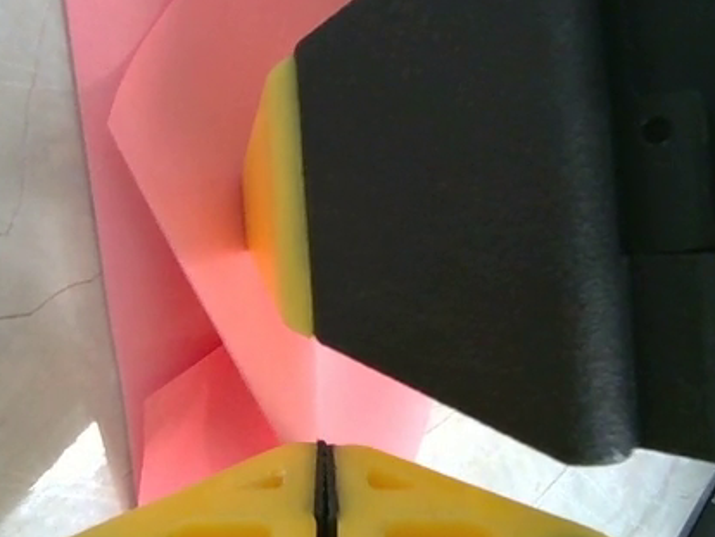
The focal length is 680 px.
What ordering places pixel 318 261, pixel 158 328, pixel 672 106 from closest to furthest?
pixel 672 106 < pixel 318 261 < pixel 158 328

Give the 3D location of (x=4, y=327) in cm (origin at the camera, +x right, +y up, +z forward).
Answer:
(-4.9, -0.8, 9.2)

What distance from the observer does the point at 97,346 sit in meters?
0.10

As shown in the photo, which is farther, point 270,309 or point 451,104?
point 270,309

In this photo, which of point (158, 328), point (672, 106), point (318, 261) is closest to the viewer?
point (672, 106)

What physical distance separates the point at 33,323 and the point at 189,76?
0.05 metres

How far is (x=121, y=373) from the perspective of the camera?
106 mm

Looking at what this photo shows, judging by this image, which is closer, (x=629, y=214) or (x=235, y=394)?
(x=629, y=214)

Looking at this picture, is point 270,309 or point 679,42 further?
point 270,309

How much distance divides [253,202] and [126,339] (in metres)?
0.03

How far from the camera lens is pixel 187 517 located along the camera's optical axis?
71mm

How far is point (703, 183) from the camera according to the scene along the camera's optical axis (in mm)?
65

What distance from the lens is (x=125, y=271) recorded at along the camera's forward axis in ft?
0.34

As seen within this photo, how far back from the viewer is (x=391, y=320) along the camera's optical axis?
82mm

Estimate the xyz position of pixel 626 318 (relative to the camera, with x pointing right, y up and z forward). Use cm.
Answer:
(2.7, -0.5, 7.0)

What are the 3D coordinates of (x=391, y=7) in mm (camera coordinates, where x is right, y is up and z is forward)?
(4, 30, 77)

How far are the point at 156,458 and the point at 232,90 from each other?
0.208ft

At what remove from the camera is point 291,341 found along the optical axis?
0.13 m

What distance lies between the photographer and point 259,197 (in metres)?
0.10

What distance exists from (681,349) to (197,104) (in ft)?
0.26

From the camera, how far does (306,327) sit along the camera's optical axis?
9.1 centimetres

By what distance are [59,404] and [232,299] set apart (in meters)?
0.03
